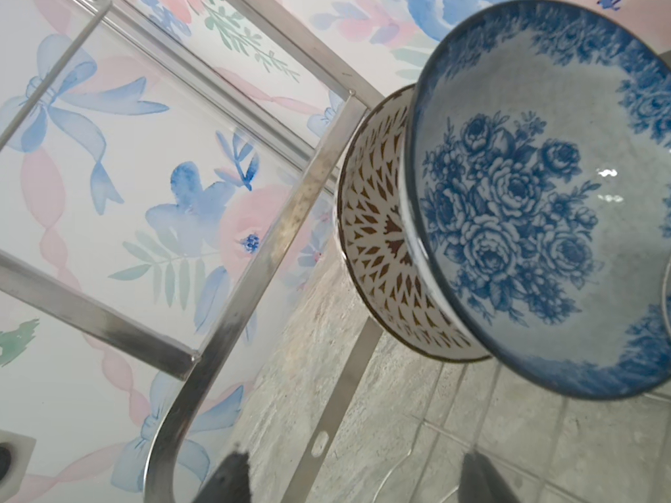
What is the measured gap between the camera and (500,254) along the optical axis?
15.5 cm

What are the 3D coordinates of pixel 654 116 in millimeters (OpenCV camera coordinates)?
(110, -44, 145)

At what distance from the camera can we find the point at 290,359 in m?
0.52

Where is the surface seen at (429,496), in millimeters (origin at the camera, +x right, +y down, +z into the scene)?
(54, 128, 253)

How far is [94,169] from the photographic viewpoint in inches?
21.89

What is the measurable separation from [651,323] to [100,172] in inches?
23.02

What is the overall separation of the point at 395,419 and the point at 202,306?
0.37 m

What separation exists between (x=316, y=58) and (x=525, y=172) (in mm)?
126

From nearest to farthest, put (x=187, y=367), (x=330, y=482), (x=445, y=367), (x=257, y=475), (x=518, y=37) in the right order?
(x=518, y=37)
(x=187, y=367)
(x=445, y=367)
(x=330, y=482)
(x=257, y=475)

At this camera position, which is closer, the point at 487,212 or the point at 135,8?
the point at 487,212

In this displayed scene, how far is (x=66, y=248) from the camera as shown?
1.784ft

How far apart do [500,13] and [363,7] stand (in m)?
0.25

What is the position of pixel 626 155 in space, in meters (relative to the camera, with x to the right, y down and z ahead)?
(0.104, -0.032, 0.150)

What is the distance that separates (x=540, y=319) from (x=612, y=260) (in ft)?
0.11

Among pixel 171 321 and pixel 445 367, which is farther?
pixel 171 321

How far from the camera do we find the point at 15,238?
0.52 m

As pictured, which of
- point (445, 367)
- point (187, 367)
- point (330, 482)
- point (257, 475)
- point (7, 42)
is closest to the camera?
point (187, 367)

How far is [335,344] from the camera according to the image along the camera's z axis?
0.44 m

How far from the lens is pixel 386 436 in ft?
1.02

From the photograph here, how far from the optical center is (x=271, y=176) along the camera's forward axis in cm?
64.8

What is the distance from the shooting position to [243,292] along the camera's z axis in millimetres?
219

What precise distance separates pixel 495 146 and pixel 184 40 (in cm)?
51.7
